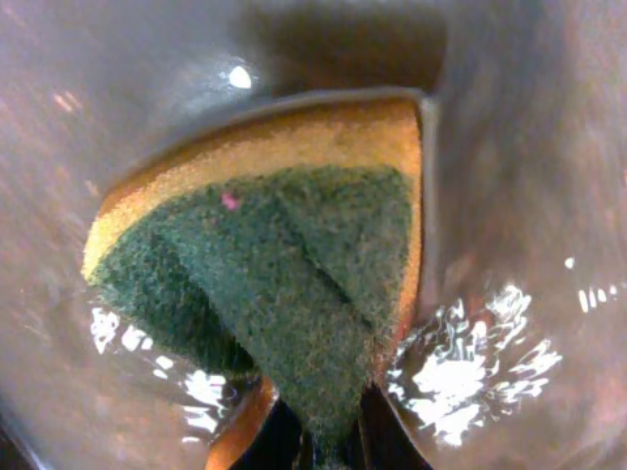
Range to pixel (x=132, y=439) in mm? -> Approximately 109mm.
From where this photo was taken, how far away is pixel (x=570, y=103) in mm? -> Roughly 73mm.
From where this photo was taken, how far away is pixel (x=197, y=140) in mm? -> That's 81mm.
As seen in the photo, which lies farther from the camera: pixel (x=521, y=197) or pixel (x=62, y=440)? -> Pixel (x=62, y=440) is the more distant one.
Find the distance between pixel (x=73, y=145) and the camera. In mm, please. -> 81mm from the camera.
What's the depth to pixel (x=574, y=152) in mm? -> Somewhere near 76mm.
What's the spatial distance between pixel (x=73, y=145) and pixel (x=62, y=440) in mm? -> About 77mm, straight-line.
